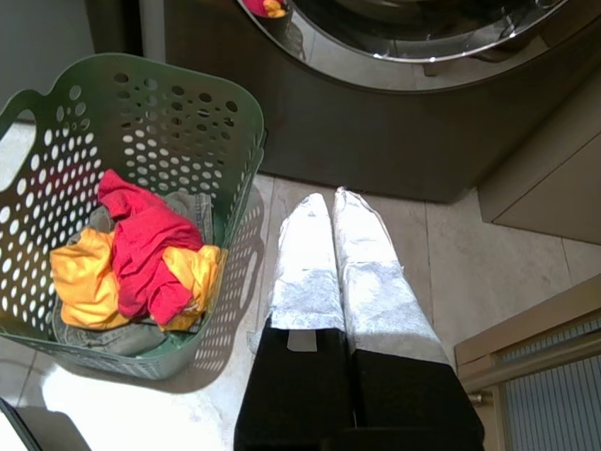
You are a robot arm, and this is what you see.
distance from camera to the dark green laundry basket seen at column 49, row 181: 23 in
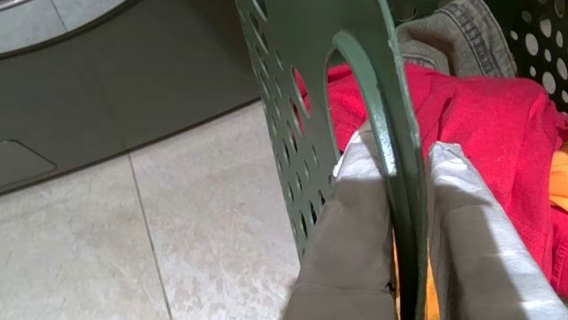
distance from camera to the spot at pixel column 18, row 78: 17 in
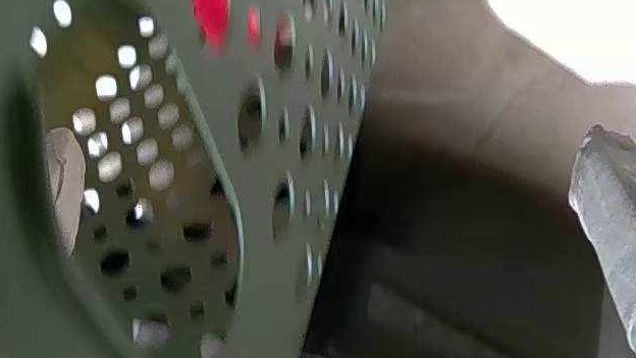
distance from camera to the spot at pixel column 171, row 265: 14 in
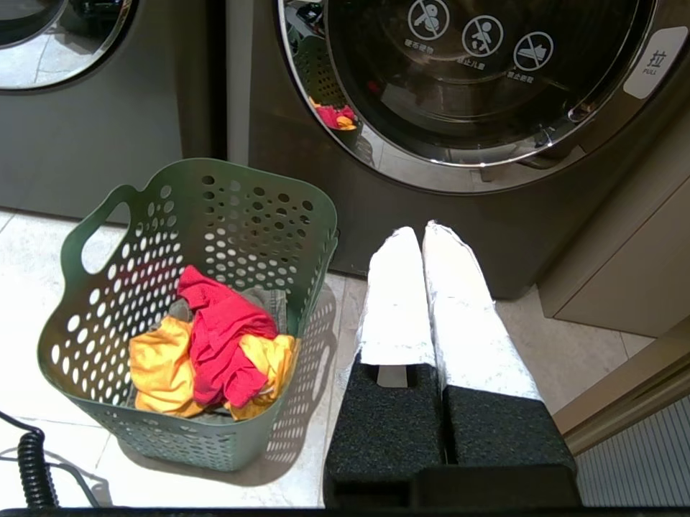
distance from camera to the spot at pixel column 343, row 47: 25 in
